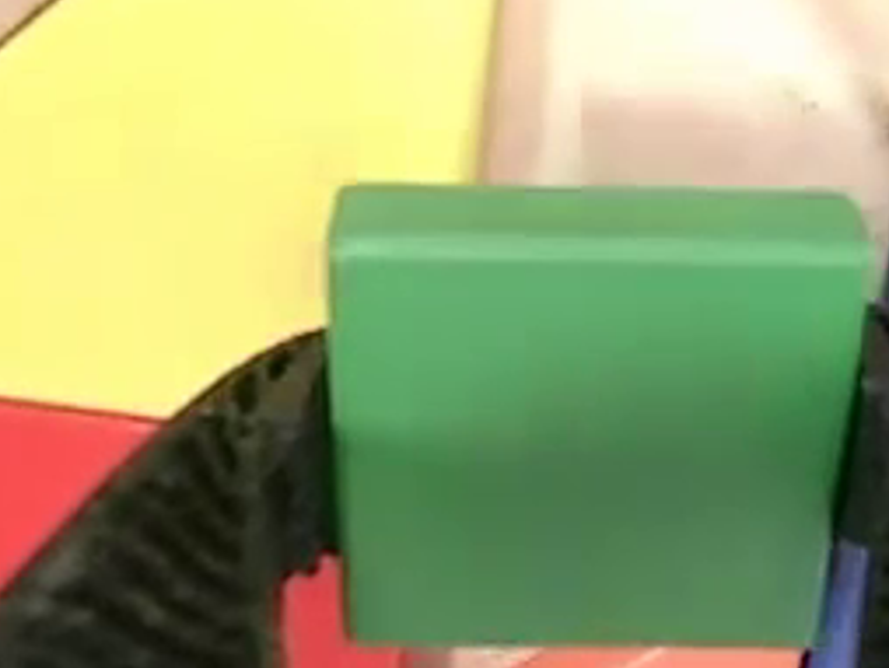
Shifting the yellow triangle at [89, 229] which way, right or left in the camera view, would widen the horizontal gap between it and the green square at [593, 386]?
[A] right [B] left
B
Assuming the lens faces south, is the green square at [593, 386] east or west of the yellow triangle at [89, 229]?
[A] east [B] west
B
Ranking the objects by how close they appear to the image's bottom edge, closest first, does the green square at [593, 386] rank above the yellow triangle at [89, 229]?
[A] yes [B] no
A
